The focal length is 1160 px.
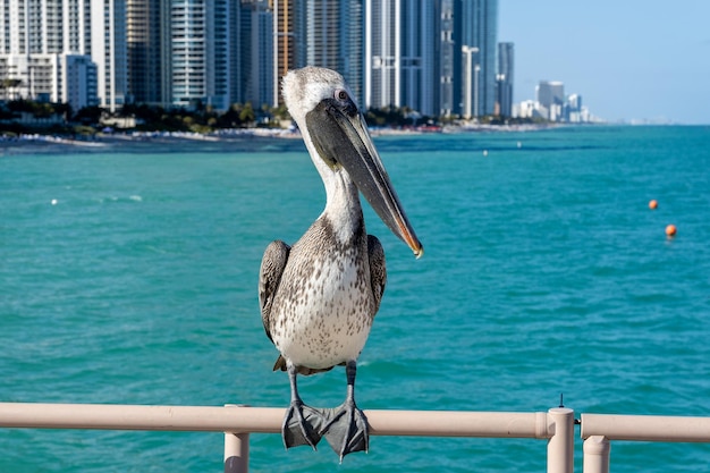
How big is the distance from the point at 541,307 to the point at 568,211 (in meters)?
21.5

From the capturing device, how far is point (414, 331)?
16.6 metres

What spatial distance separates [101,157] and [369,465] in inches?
2556

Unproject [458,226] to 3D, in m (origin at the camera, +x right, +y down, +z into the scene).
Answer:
(2.97, -0.29, 33.19)

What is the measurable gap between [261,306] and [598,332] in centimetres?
1407

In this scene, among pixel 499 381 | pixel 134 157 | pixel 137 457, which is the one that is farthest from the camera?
pixel 134 157

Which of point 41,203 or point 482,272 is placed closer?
point 482,272

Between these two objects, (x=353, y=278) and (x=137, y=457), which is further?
(x=137, y=457)

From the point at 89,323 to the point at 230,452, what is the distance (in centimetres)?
1512

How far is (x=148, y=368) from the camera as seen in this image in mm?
14648

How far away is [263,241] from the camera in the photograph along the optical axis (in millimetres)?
28312

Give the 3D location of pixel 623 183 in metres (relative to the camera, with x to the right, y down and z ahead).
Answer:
(12.96, -2.58, 56.03)

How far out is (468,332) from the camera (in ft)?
54.9

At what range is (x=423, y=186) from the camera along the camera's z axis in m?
51.0

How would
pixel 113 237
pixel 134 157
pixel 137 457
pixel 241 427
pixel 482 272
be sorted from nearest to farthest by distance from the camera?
pixel 241 427, pixel 137 457, pixel 482 272, pixel 113 237, pixel 134 157

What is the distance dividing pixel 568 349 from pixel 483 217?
20767 mm

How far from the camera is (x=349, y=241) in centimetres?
301

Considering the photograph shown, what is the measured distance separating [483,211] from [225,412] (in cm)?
3642

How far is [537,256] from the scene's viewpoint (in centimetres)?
2634

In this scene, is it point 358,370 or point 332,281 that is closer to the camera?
point 332,281

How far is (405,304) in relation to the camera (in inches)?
734

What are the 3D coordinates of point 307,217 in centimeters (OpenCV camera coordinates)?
(-143, -59, 3534)

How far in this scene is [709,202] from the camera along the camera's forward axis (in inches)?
1790
